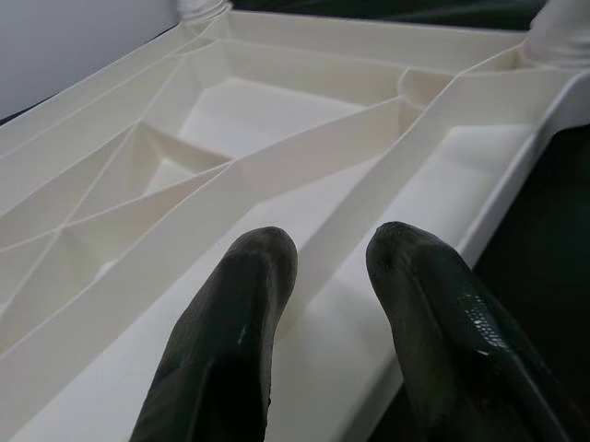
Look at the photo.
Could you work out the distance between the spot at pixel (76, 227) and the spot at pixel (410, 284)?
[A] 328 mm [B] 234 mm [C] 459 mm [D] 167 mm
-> [D]
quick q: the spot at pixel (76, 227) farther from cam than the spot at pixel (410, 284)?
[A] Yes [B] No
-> [A]
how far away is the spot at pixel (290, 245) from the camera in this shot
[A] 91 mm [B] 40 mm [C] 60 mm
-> [A]
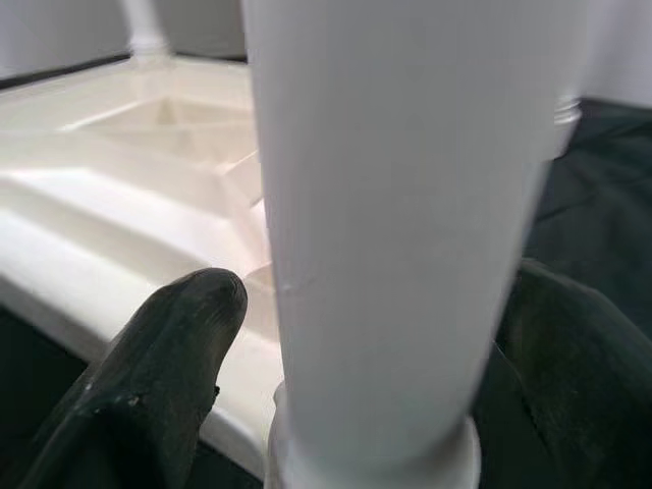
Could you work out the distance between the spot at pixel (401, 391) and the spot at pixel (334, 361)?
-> 11 mm
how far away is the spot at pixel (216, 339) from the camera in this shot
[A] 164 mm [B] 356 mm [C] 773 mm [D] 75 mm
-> [D]
